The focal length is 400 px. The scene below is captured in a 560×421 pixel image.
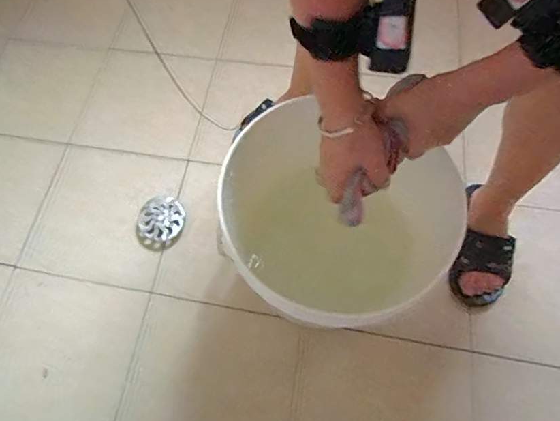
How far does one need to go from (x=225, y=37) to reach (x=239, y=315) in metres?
0.709

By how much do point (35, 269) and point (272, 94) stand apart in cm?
63.8

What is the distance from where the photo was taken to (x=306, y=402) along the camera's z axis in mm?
724

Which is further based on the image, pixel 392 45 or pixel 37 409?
pixel 37 409

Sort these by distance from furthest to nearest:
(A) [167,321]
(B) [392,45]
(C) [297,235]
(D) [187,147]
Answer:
1. (D) [187,147]
2. (A) [167,321]
3. (C) [297,235]
4. (B) [392,45]

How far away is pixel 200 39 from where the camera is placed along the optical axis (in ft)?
3.296

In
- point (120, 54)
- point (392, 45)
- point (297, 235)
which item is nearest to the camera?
point (392, 45)

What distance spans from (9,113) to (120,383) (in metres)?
0.743

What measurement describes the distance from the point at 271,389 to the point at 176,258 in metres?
0.301

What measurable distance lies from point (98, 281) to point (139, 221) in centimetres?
14.2

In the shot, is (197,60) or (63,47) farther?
(63,47)

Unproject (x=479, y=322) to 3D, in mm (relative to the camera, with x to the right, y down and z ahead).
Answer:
(367, 205, 784)

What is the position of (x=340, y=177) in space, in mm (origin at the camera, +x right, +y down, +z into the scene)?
(65, -38, 445)

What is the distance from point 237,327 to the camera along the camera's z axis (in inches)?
30.05

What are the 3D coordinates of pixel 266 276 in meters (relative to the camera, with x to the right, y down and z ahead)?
(-0.025, 0.108, 0.664)

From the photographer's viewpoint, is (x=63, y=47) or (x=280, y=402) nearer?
(x=280, y=402)

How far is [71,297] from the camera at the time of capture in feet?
2.517

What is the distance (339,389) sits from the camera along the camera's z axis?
0.740 metres

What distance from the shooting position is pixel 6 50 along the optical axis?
0.999 meters

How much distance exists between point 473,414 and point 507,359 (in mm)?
117

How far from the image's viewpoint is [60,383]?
70.6cm

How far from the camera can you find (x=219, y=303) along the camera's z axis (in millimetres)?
778

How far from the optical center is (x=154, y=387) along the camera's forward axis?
706 mm
